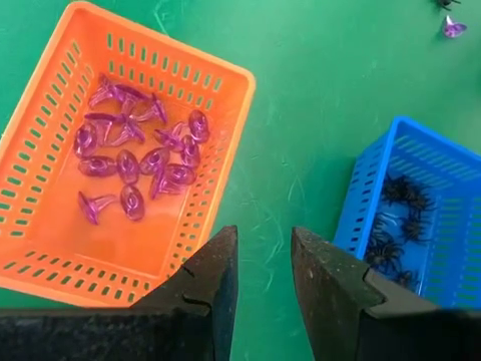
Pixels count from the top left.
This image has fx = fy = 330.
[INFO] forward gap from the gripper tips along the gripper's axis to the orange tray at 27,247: 7.6 cm.
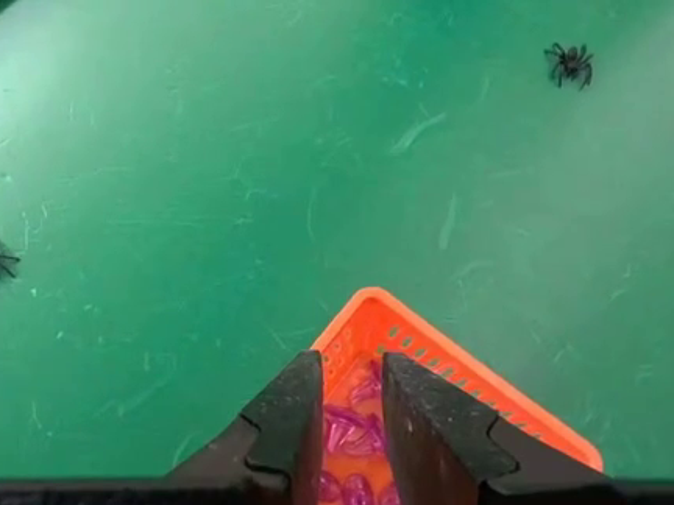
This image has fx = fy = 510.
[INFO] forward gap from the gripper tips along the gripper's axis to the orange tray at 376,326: 10.3 cm.
